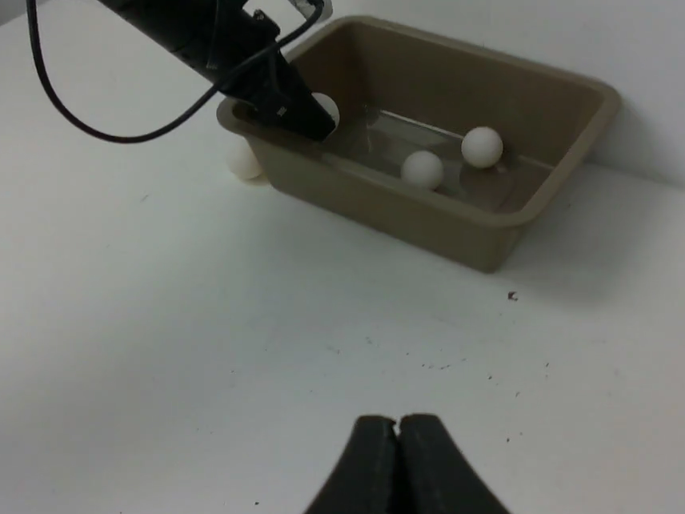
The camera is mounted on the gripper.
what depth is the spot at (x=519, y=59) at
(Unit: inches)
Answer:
I'd estimate 27.0 inches.
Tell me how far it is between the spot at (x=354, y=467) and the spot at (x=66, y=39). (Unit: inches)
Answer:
About 38.3 inches apart.
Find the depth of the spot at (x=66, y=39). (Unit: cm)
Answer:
That's 95.1 centimeters.
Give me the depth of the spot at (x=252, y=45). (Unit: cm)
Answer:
About 53.8 centimeters from the camera.
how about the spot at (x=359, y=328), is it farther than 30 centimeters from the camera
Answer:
yes
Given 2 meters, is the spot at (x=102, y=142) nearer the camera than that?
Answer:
yes
